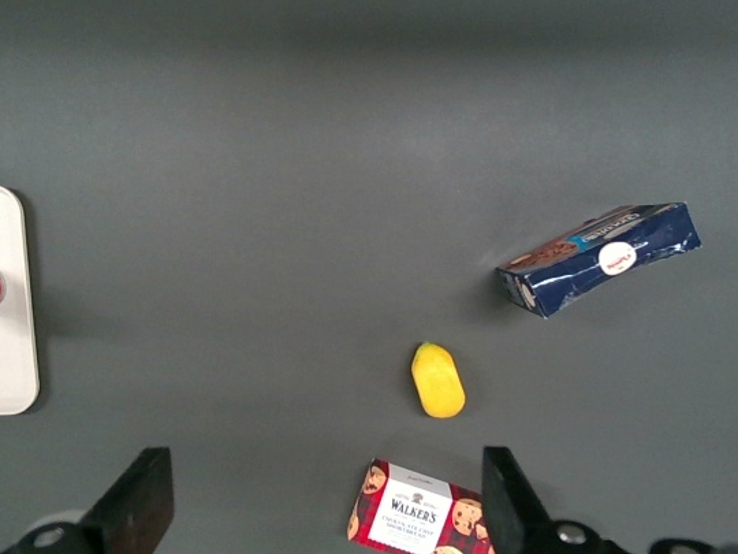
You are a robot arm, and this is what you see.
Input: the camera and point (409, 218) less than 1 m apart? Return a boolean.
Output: True
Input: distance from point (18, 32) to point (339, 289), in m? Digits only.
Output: 0.446
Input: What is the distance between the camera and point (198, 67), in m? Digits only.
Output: 0.558
